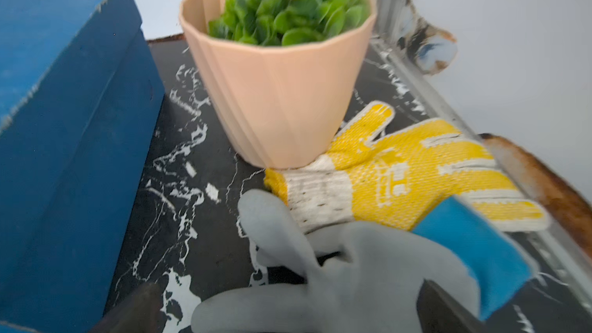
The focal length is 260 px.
Which direction, as seen by the camera, would carry the blue shoebox toward the yellow glove at (382,181) rather than away from it: right or left?
A) left
B) right
Answer: B)
Suppose a camera move to centre the blue shoebox is too large. Which side of centre will the blue shoebox end up on, right or left?
A) right
B) left
Answer: A)
